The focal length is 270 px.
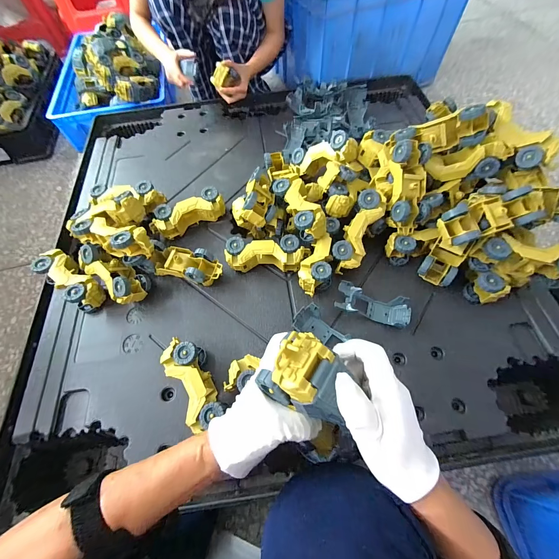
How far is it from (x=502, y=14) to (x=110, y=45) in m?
1.680

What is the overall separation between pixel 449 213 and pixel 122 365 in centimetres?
64.7

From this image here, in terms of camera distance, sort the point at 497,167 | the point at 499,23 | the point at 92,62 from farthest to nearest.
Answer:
the point at 499,23 → the point at 92,62 → the point at 497,167

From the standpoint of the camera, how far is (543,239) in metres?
0.702

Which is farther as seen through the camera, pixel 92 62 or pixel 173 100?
pixel 173 100

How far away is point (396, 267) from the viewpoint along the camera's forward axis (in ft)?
1.846

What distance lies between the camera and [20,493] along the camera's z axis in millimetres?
473

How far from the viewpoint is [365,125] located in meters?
0.740

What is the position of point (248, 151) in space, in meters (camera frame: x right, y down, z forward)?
(-0.087, -0.361, 0.752)

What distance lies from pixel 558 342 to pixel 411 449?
18.04 inches

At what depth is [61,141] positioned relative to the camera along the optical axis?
100.4 centimetres

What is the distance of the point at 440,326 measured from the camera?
1.668ft

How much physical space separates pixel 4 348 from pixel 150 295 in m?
0.471

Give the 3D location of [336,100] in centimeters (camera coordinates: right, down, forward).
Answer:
(16.6, -52.2, 77.5)

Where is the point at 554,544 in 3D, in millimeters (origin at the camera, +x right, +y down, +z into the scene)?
(392, 377, 379)

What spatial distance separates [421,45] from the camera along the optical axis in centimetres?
90.9

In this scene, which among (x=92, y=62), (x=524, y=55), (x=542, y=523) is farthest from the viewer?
(x=524, y=55)

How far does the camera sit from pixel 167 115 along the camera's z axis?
2.788ft

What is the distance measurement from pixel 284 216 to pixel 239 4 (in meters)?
0.559

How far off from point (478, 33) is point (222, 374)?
172.7 cm

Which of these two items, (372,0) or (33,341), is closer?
(33,341)

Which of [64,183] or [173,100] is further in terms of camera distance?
[173,100]

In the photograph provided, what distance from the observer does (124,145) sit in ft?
2.607
